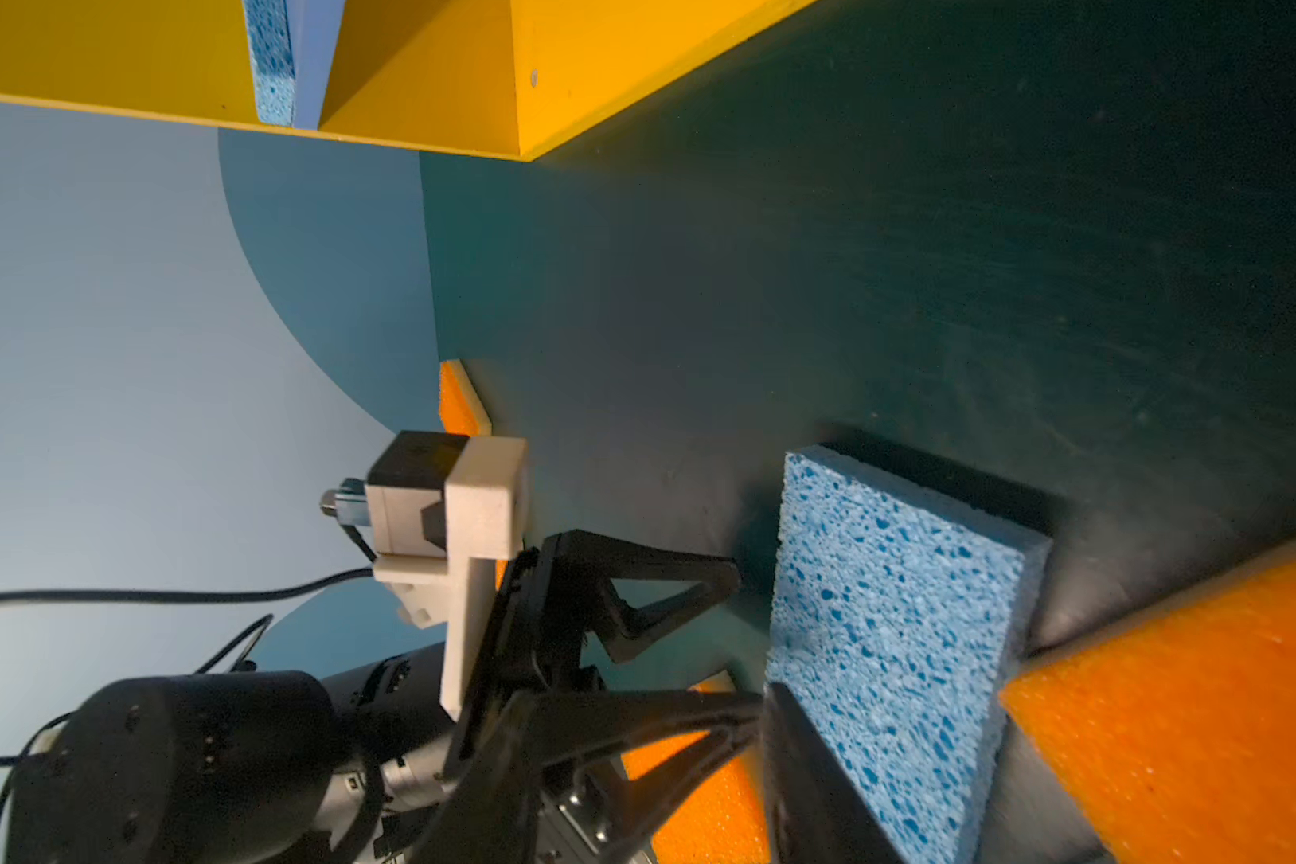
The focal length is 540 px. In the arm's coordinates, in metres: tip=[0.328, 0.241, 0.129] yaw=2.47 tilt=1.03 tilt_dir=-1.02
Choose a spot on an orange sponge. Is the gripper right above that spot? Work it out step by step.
Orange sponge: pixel (1216, 729)
Spot straight below the gripper: (938, 569)
Offset right in the picture ≈ 0.055 m
Offset up in the picture ≈ -0.010 m
Picture right, in the arm's axes = (cos(yaw), sin(yaw)) = (cos(2.47), sin(2.47)) = (-0.783, 0.622)
Picture up, in the arm's axes = (-sin(yaw), cos(yaw)) = (-0.622, -0.783)
Move = offset right × picture right + offset up × picture up = 0.055 × (-0.783, 0.622) + (-0.010) × (-0.622, -0.783) = (-0.037, 0.042) m
Goal = tip + move = (0.328, 0.241) + (-0.037, 0.042) = (0.291, 0.283) m
Distance to move = √((-0.037)² + 0.042²) = 0.056 m
Lined up (within 0.02 m)? 0.056 ≥ 0.02, so no
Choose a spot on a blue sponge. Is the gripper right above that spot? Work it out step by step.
Blue sponge: pixel (908, 579)
Spot straight below the gripper: (938, 569)
Offset right in the picture ≈ -0.009 m
Offset up in the picture ≈ -0.007 m
Picture right, in the arm's axes = (cos(yaw), sin(yaw)) = (cos(2.47), sin(2.47)) = (-0.783, 0.622)
Picture up, in the arm's axes = (-sin(yaw), cos(yaw)) = (-0.622, -0.783)
Move = offset right × picture right + offset up × picture up = -0.009 × (-0.783, 0.622) + (-0.007) × (-0.622, -0.783) = (0.011, 0.000) m
Goal = tip + move = (0.328, 0.241) + (0.011, 0.000) = (0.339, 0.241) m
Distance to move = √(0.011² + 0.000²) = 0.011 m
Lined up (within 0.02 m)? 0.011 < 0.02, so yes
